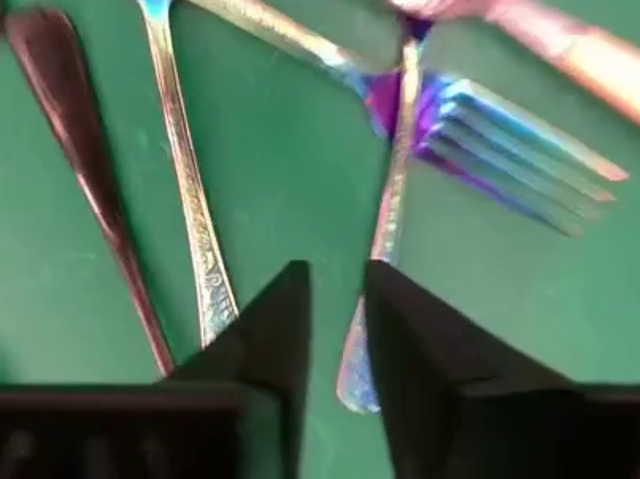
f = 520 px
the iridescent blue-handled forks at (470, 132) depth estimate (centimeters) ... 15.9
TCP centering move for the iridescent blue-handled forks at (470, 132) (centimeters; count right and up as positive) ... (+4.8, +1.8)
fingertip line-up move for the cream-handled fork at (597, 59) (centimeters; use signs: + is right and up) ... (+8.2, +4.0)
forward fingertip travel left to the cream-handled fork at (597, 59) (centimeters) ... 5.7
